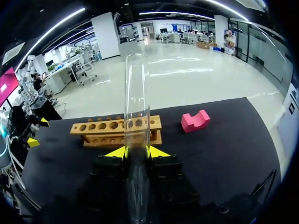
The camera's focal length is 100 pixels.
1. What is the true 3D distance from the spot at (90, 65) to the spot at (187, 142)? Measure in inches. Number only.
125.4
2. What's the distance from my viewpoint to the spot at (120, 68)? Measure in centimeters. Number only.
293.8
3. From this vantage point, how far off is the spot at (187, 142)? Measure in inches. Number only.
10.4
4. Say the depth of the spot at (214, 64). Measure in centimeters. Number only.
272.8
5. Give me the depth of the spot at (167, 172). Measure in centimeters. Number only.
7.0
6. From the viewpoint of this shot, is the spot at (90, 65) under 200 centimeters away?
No
